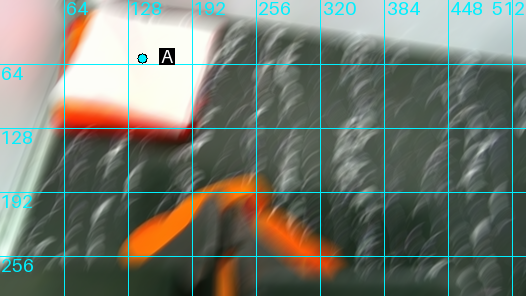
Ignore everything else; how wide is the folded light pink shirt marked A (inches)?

about 8.5 inches

